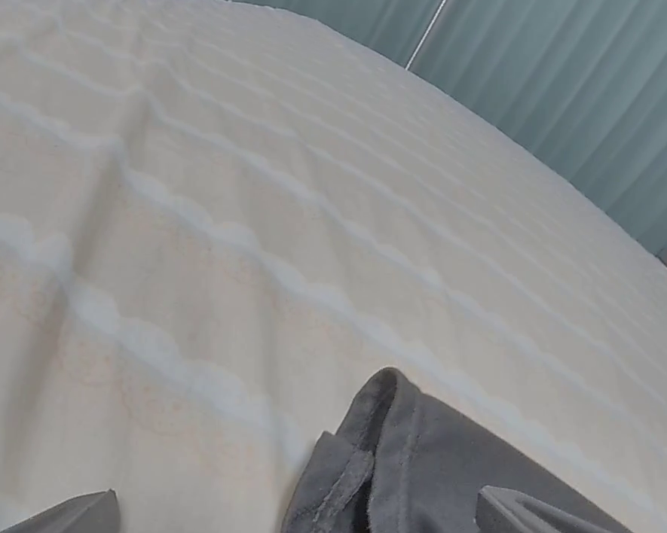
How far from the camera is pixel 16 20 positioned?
0.270 meters

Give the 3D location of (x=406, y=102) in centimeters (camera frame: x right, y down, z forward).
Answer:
(13.4, -29.9, 68.7)

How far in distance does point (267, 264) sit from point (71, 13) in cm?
40.1

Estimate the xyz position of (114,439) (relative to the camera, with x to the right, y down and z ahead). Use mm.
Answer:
(-66, 52, 99)

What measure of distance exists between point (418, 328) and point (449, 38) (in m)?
1.492

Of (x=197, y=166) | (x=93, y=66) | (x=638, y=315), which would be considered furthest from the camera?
(x=638, y=315)

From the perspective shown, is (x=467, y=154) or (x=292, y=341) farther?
(x=467, y=154)

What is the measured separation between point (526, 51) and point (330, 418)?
1.589 metres

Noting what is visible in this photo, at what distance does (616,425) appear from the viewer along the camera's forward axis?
0.245 metres

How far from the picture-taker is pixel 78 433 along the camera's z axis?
3.71 inches

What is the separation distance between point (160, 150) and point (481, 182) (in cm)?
42.4

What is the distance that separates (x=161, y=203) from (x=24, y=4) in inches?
14.69

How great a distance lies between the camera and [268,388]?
0.139 metres

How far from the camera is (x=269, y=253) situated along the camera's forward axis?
19.2 cm

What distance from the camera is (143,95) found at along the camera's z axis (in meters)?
0.254

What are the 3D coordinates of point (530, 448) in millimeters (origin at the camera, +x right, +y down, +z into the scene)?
(107, 94, 184)

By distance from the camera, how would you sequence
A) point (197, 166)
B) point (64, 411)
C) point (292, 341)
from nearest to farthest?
point (64, 411)
point (292, 341)
point (197, 166)

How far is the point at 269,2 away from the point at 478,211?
1527 mm

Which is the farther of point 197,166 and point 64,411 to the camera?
point 197,166

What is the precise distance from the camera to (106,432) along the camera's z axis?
99 millimetres

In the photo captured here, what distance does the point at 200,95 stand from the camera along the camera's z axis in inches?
11.70

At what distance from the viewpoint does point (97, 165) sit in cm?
17.7
